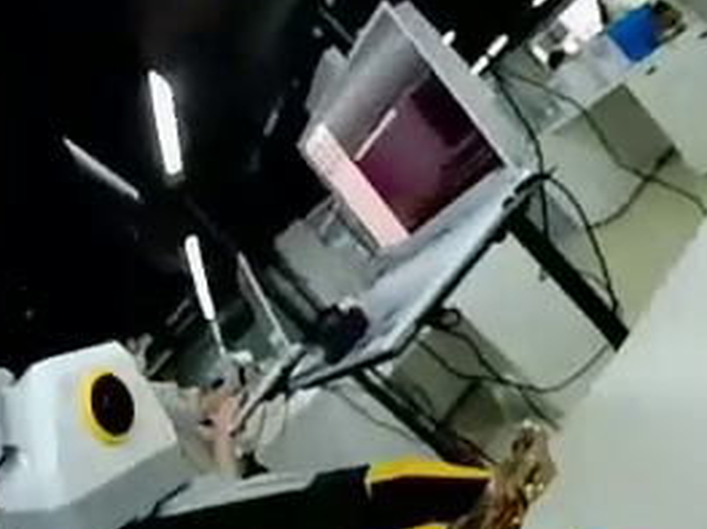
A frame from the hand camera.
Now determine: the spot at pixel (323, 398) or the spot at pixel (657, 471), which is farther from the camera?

the spot at pixel (323, 398)

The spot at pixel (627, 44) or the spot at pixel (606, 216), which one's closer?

the spot at pixel (627, 44)

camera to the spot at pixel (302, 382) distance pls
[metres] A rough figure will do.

0.7 metres

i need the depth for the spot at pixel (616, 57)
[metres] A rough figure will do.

2.6 metres

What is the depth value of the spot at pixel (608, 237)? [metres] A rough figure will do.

3.0 metres

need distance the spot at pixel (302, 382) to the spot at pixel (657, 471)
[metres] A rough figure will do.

0.5 metres

